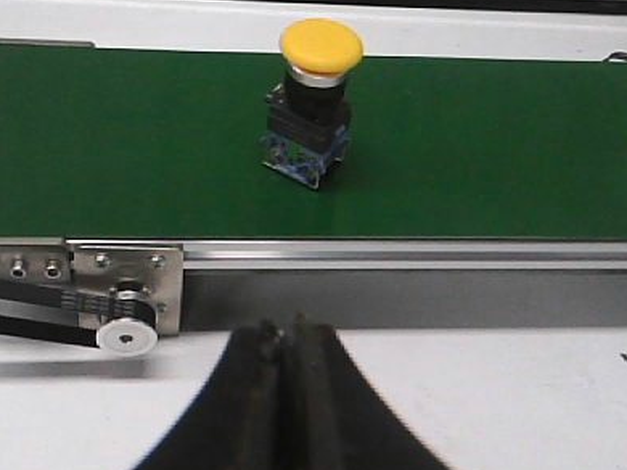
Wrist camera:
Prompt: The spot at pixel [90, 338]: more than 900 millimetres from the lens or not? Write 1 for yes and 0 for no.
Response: 0

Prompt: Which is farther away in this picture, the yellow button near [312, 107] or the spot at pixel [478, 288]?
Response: spot at pixel [478, 288]

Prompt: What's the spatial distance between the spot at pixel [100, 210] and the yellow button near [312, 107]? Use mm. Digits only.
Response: 110

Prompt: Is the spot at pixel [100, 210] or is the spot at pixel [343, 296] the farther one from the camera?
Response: spot at pixel [343, 296]

